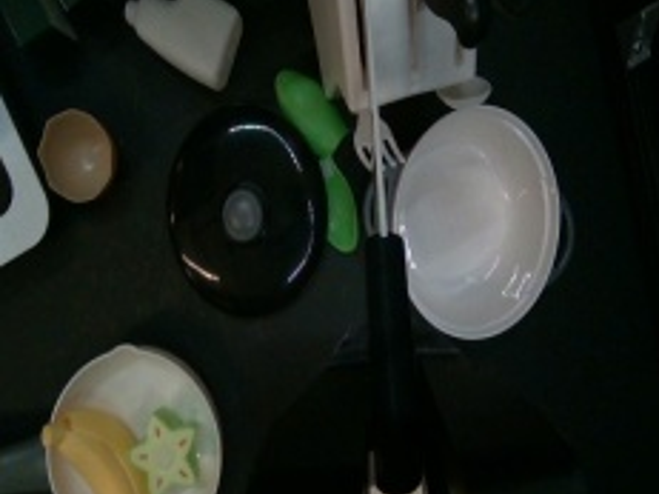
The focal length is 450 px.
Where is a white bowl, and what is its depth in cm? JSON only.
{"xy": [477, 204], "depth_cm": 34.0}
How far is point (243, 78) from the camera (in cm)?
30.9
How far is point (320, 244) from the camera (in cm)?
32.4
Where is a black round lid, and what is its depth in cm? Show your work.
Pixel: (246, 207)
Endpoints: (169, 209), (323, 209)
Size in the image = 323 − 169 = 154 px
Actual size ≈ 10.6 cm
Distance = focal length × actual size ÷ size in the image = 450 × 10.6 ÷ 154 = 31.0 cm
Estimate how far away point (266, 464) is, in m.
0.075
